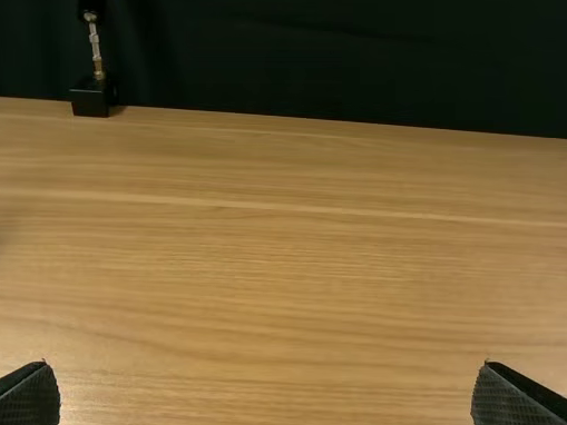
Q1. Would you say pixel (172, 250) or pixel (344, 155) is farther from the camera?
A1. Pixel (344, 155) is further away.

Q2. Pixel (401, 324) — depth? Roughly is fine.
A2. That's 31 cm.

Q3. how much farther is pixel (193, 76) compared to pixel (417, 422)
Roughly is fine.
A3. Just about 45 cm.

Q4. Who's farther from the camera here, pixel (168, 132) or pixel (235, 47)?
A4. Looks like pixel (235, 47).

